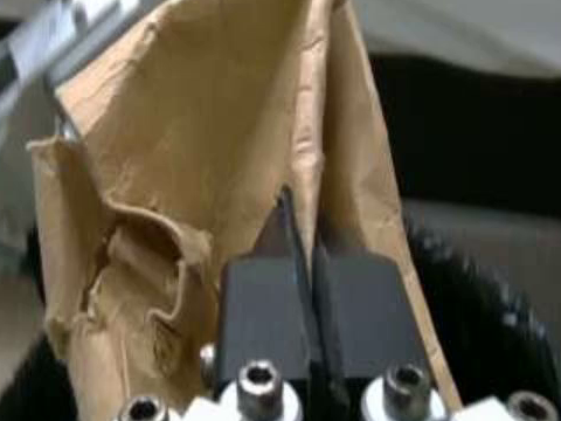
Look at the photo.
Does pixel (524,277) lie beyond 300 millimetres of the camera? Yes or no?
yes
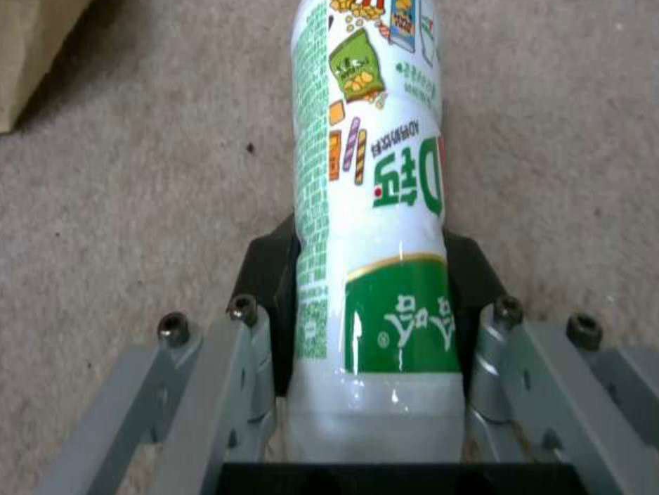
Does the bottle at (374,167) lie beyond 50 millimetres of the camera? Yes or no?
yes
